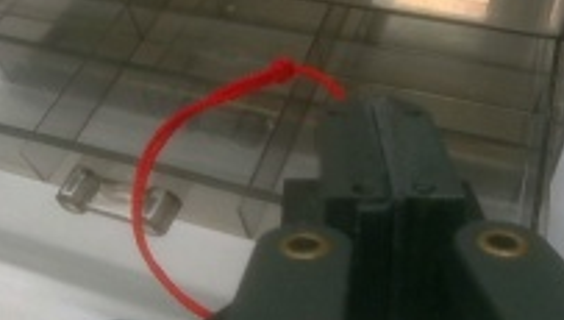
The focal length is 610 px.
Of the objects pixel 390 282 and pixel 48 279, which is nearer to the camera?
pixel 390 282

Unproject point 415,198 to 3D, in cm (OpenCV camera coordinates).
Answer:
(1.7, 0.5, 7.9)

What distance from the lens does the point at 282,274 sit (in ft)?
0.222

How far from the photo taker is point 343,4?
0.571 ft

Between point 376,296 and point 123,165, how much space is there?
0.323 feet

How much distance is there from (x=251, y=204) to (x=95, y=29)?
4.71 inches

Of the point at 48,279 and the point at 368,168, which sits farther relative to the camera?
the point at 48,279

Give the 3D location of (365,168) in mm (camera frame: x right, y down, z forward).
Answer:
(12, 1, 87)

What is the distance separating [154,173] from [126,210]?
15mm

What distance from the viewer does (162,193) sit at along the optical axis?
0.166m

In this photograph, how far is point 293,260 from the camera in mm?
70

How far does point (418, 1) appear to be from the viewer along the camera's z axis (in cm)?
16.3

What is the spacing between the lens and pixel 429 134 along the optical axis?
9.3 cm

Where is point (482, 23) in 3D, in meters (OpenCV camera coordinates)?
(0.055, -0.038, 0.162)

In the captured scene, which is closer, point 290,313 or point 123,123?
point 290,313

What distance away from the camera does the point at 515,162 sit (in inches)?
8.33

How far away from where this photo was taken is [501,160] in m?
0.214

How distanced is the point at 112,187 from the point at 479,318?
4.95 inches

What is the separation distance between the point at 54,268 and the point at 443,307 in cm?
17.2

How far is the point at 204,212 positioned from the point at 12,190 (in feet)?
0.359

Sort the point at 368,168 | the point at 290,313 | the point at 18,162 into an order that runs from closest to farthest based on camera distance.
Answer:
the point at 290,313
the point at 368,168
the point at 18,162

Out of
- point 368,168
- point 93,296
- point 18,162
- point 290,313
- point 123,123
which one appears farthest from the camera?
point 123,123

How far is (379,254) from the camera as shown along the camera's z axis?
3.16 inches
